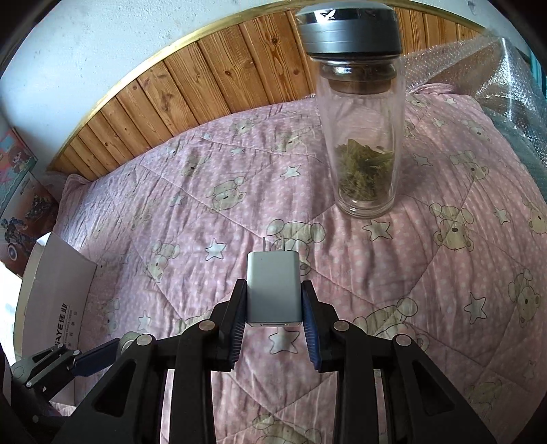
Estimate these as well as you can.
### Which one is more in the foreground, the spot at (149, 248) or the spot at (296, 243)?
The spot at (296, 243) sits closer.

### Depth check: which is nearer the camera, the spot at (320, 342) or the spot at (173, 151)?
Pretty sure it's the spot at (320, 342).

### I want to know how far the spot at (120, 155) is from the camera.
The camera is 523 millimeters from the spot at (120, 155).

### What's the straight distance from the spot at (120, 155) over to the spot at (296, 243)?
Roughly 668 millimeters in a straight line.

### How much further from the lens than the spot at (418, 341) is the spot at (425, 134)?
Roughly 113 millimeters.

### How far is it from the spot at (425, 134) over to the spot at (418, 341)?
Best guess: 285 millimeters.

